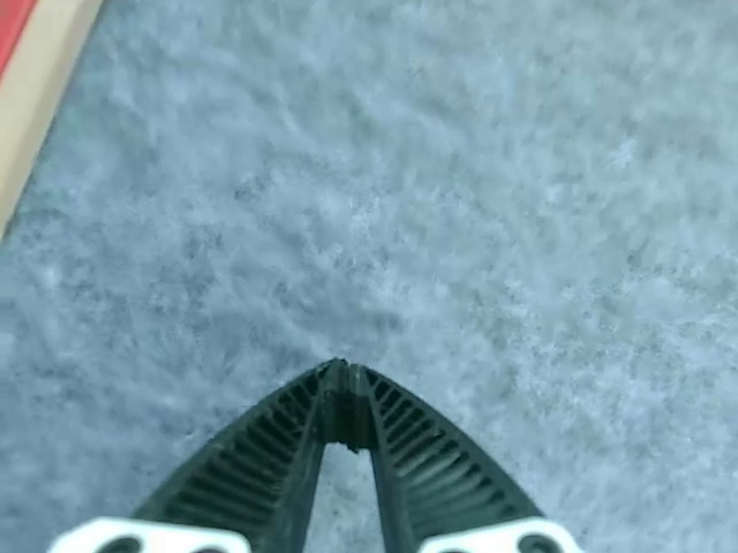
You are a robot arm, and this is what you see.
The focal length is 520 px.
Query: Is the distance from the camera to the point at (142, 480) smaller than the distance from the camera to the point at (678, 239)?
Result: yes
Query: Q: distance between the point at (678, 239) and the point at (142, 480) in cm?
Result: 15.9
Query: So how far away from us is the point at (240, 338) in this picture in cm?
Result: 12.9
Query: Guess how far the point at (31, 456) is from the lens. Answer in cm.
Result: 11.7
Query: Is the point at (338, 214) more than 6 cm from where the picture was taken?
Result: yes
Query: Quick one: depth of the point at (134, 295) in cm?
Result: 12.6
